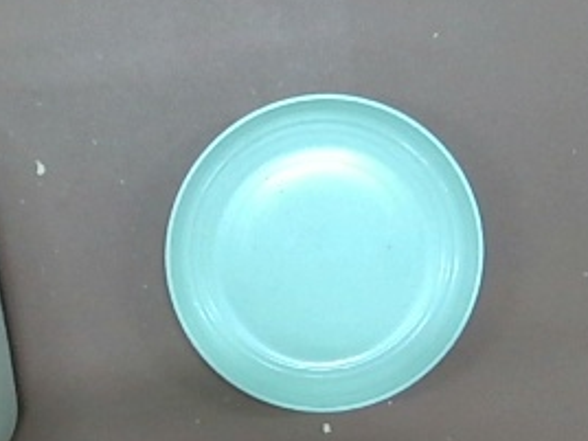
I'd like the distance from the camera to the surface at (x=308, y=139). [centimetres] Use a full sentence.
The distance from the camera to the surface at (x=308, y=139) is 54.1 cm.
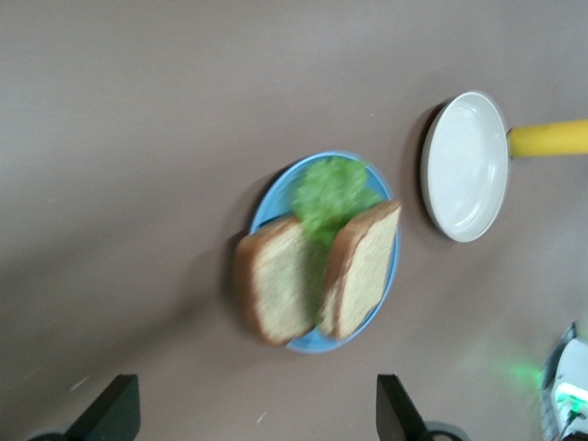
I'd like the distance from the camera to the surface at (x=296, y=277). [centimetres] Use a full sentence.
The distance from the camera to the surface at (x=296, y=277) is 34.4 cm.
